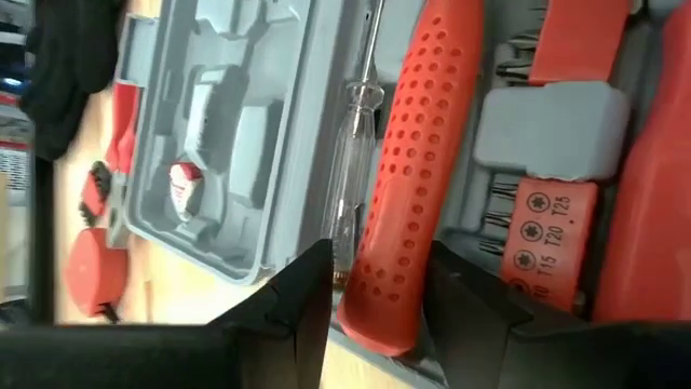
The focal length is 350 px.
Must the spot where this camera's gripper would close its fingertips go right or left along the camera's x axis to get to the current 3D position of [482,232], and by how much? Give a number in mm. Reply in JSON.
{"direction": "right", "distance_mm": 26}

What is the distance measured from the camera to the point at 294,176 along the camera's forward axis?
0.409 feet

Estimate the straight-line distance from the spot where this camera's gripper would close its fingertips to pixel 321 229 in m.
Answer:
0.026

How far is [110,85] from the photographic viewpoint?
0.933 ft

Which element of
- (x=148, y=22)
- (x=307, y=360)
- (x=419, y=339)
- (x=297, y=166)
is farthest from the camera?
(x=148, y=22)

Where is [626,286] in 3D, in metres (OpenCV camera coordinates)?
(0.056, 0.018, 0.069)

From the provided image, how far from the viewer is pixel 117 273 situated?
24.3cm

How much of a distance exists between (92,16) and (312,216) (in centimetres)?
29.2

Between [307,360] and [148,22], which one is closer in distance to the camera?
[307,360]

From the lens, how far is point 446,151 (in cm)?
9.3

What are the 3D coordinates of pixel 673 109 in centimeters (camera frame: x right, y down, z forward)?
(6.2, -1.7, 6.7)

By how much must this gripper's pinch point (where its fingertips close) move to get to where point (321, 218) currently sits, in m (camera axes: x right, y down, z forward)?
(-0.020, -0.012, 0.015)

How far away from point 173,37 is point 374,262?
0.603ft

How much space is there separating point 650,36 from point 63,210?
0.446m

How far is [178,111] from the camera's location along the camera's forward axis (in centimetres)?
20.7

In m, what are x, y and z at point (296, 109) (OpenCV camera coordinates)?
(-0.019, -0.032, 0.126)

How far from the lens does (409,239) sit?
0.093 metres

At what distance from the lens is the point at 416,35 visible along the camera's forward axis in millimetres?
99

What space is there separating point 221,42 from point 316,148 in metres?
0.109

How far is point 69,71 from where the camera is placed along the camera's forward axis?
312mm

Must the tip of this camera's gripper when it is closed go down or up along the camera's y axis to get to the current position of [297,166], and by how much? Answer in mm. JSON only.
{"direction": "up", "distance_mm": 30}

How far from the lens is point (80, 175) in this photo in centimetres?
32.0

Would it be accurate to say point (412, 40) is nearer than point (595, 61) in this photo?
No

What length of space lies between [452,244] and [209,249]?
12.6cm

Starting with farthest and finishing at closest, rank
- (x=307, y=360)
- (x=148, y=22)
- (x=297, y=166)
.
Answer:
(x=148, y=22) > (x=297, y=166) > (x=307, y=360)

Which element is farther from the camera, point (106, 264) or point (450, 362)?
point (106, 264)
